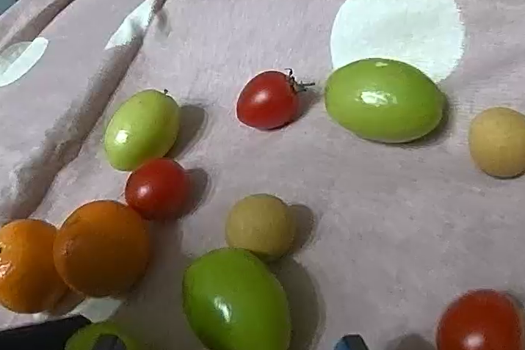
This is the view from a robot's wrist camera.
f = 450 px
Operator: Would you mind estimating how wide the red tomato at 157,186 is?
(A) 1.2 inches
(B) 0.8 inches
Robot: (A) 1.2 inches
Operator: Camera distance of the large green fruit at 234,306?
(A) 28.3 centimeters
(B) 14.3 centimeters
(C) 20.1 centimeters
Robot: (B) 14.3 centimeters
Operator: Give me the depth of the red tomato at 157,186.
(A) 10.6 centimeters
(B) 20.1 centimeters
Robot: (B) 20.1 centimeters
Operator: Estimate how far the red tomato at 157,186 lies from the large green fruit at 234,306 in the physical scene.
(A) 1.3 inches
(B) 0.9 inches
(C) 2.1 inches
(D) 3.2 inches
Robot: (D) 3.2 inches
